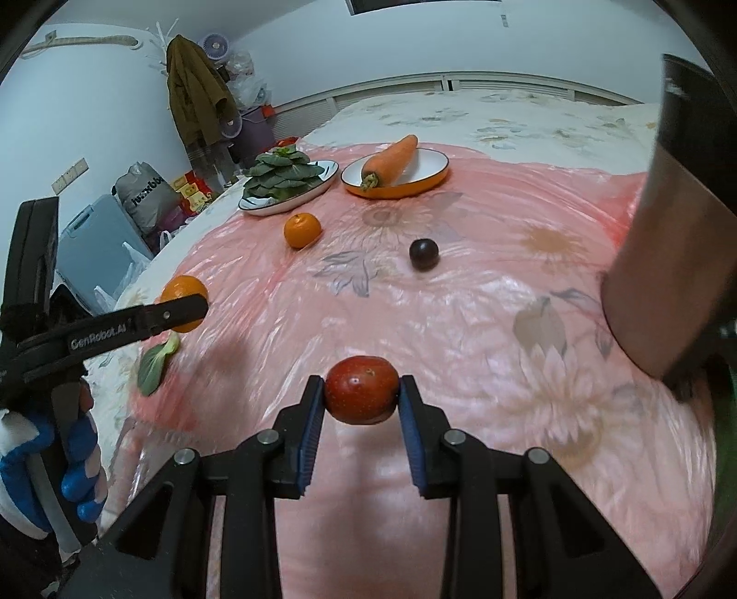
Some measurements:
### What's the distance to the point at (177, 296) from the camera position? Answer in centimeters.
Roughly 17.8 cm.

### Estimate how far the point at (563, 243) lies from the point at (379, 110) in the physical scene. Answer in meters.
About 0.871 m, straight-line.

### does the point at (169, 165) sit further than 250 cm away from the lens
No

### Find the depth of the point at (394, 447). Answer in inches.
The camera is 6.1 in from the point at (394, 447).

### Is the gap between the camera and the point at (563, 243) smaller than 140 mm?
No

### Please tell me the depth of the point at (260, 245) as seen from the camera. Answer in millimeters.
Roughly 348 mm from the viewpoint.

